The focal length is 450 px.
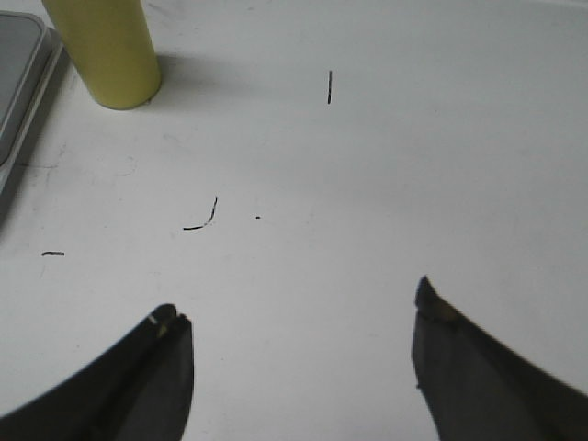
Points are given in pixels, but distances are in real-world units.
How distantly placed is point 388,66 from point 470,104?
0.082m

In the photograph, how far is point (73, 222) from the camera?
33.8 cm

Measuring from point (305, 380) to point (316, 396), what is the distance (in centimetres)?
1.2

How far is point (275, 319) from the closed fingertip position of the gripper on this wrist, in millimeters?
203

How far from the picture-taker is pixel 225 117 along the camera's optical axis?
1.273 feet

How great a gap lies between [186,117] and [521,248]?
11.34 inches

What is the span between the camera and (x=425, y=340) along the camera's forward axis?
105 millimetres

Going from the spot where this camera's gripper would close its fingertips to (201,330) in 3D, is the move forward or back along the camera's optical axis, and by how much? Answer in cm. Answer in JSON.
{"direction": "forward", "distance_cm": 19.2}

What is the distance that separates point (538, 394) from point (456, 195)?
311 mm

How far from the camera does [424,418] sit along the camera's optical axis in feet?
0.952

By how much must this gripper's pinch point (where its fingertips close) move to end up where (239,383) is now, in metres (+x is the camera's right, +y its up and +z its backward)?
(-0.037, -0.081, -0.178)

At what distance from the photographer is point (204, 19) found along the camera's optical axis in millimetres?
436

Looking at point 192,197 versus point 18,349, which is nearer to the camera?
point 18,349

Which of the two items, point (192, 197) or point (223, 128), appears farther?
point (223, 128)

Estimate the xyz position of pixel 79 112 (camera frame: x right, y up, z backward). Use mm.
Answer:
(-177, 81, -381)

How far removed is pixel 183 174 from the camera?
36.1 centimetres

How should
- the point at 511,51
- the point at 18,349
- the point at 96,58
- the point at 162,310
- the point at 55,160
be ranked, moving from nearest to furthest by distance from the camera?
the point at 162,310 < the point at 18,349 < the point at 96,58 < the point at 55,160 < the point at 511,51

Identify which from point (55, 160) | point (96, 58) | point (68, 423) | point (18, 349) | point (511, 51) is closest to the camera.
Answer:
point (68, 423)

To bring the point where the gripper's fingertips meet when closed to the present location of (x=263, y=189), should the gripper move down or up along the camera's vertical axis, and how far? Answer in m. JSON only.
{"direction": "up", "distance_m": 0.048}

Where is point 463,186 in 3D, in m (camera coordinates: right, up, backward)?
(0.140, 0.019, -0.368)

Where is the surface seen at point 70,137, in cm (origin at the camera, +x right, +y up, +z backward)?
(-17.9, 5.9, -37.0)

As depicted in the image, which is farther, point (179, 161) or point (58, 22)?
point (179, 161)

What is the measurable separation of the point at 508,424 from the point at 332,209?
0.288 m

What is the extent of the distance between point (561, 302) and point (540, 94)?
19.7 cm

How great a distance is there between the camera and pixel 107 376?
0.260 ft

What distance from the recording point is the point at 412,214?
13.98 inches

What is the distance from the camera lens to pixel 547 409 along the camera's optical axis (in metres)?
0.067
